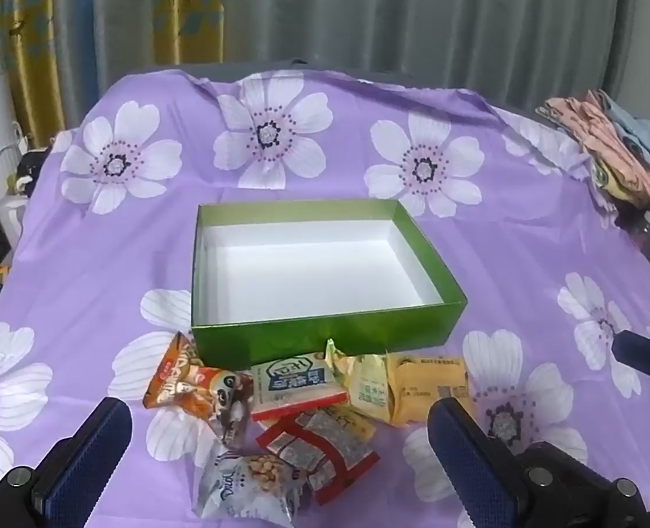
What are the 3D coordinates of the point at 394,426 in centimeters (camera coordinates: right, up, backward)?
(6.5, -14.3, -29.3)

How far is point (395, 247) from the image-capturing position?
505mm

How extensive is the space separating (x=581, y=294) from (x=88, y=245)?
793 mm

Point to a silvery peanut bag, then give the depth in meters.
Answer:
(249,484), 0.206 meters

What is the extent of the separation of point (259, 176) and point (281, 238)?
21.0 centimetres

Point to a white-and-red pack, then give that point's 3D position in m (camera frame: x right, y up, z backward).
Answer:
(296,384), at (-0.022, -0.096, -0.274)

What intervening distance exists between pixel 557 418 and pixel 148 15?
1267mm

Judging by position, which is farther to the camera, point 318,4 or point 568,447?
point 318,4

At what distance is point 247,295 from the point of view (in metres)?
0.411

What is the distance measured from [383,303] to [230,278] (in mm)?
189

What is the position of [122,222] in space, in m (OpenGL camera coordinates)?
(-0.306, 0.069, -0.481)

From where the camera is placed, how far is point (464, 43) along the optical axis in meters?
0.938

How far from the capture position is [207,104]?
22.46 inches

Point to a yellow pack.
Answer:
(423, 384)

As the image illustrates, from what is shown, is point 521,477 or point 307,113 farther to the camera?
point 307,113

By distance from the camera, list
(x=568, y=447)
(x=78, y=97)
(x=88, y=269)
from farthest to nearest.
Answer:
(x=78, y=97) → (x=88, y=269) → (x=568, y=447)

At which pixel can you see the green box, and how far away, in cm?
(331, 326), 31.8 cm

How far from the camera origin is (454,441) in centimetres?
8.7

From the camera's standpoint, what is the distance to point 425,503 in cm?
24.4

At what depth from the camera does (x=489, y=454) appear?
74mm

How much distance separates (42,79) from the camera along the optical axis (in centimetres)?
74.4

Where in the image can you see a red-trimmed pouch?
[325, 446]

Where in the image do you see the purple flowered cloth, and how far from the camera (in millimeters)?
(516, 260), 535 millimeters
